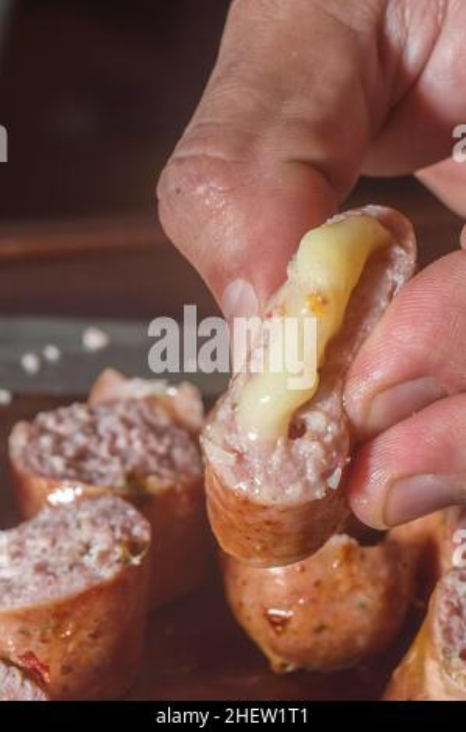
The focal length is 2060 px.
Let's figure out how wide the yellow cheese chunk is. Give it in centimetres. -> I'd say 0.9 cm.
What's the range from the camera to the yellow cheese chunk (centimetres)? -> About 30.8 cm.
Is the yellow cheese chunk the larger one, or is the sausage piece at (315, 443)? -> The sausage piece is bigger in reality.
